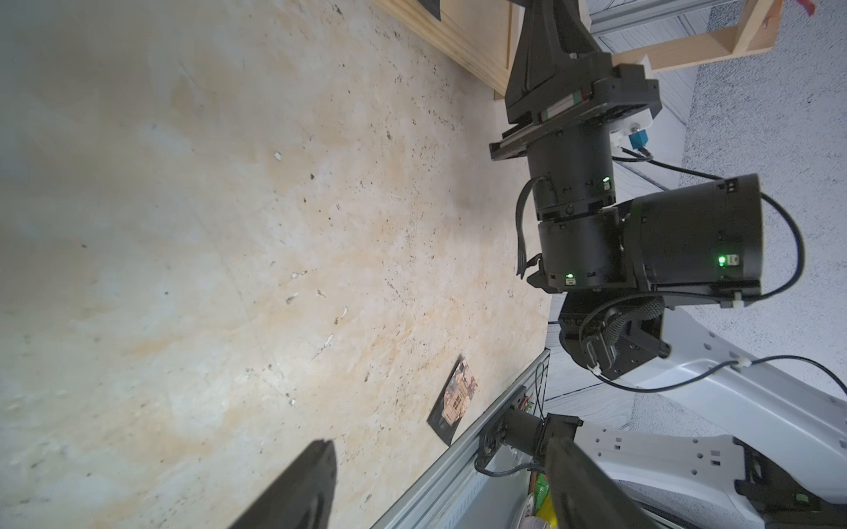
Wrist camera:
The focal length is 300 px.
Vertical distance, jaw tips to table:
12.8 cm
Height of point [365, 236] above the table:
0.0 cm
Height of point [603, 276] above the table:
15.1 cm
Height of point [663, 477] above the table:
23.2 cm
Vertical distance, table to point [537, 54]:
10.1 cm
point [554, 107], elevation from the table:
11.5 cm
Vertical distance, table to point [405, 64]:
0.0 cm
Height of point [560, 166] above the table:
11.9 cm
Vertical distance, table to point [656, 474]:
22.5 cm
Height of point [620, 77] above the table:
14.7 cm
